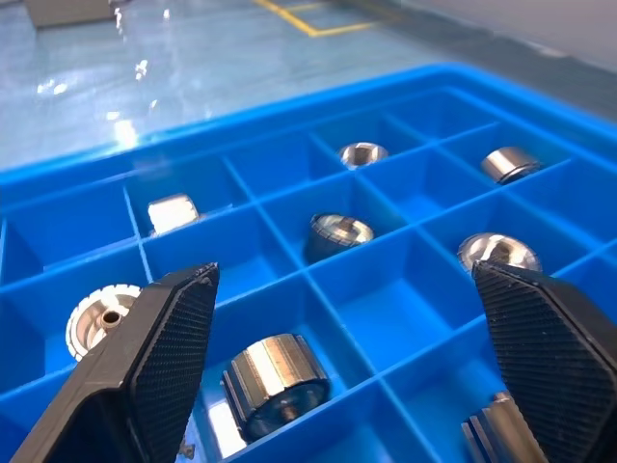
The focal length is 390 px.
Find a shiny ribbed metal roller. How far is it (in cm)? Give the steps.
Pixel: (275, 381)
Edge pixels: (229, 406), (316, 357)
Apparent size = sqrt((316 - 229)**2 + (406 - 357)**2) = 100 px
True size ~ 3.5 cm
Depth = focal length * true size / apparent size = 390 * 3.5 / 100 = 13.7 cm
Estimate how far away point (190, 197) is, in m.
0.219
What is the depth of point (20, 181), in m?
0.175
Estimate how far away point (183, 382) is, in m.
0.076
